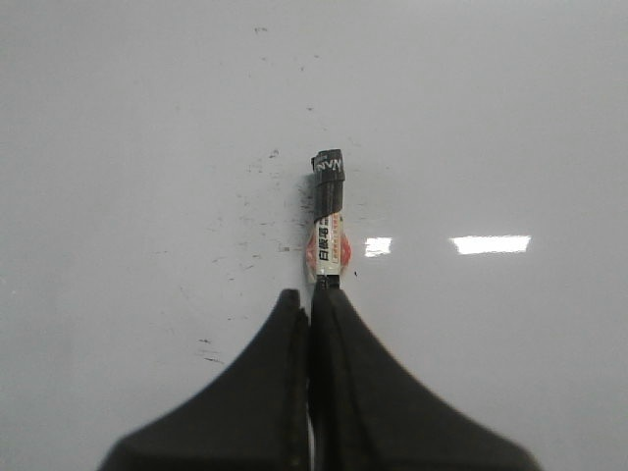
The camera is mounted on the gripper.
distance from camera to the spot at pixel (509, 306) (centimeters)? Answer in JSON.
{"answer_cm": 32.0}
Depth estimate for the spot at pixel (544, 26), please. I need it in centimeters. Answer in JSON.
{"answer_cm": 34.0}
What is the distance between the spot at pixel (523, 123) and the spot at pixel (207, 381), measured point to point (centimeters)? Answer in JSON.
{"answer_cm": 27.6}
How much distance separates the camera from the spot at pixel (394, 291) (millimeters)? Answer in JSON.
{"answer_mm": 324}
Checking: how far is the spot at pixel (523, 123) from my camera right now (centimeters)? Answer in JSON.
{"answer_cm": 33.3}
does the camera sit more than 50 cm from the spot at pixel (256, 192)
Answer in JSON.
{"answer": false}
